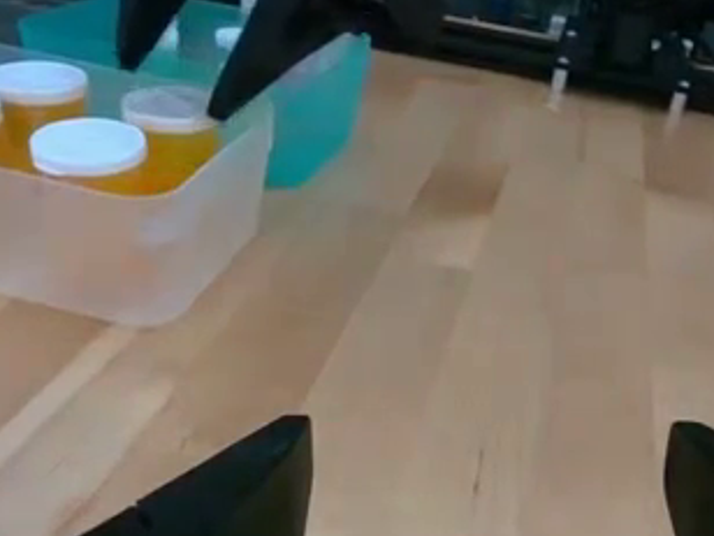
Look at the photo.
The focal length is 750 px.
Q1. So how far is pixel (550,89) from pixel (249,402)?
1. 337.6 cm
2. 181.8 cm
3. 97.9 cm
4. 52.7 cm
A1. 4

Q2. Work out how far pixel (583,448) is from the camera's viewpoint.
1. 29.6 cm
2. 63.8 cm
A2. 1

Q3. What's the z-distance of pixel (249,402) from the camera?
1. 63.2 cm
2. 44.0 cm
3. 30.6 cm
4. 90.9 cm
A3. 3

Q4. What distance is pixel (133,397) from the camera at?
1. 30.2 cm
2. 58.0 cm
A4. 1

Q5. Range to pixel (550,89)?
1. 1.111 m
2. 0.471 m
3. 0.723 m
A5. 3

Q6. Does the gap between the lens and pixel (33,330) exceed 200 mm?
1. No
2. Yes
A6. 2

